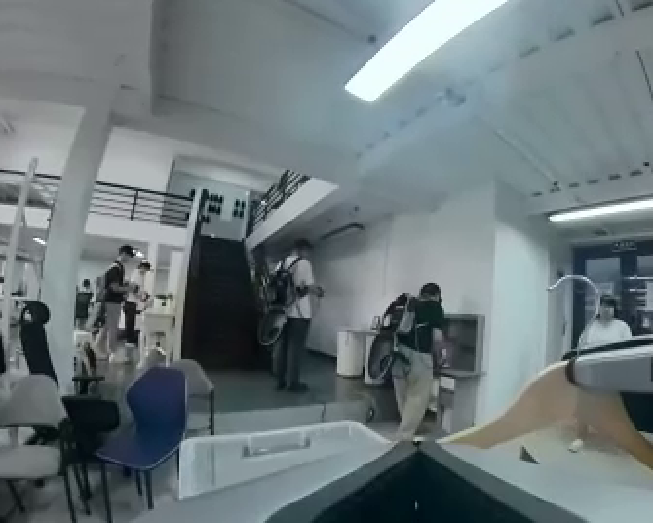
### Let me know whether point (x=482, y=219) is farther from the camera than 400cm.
No

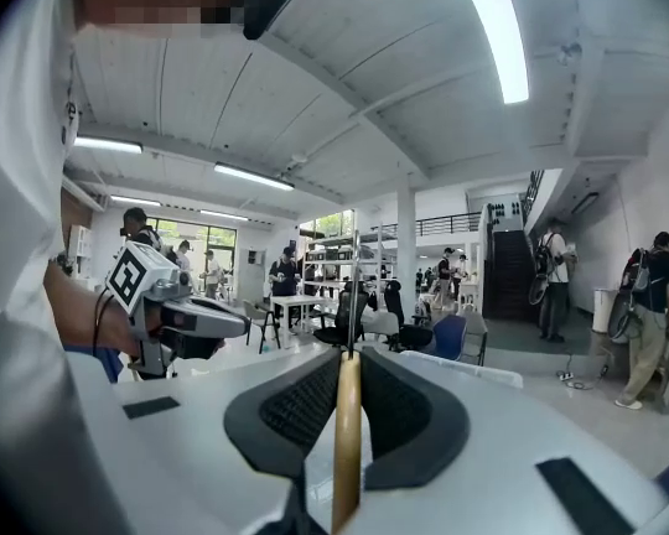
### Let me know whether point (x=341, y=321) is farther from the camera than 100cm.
Yes

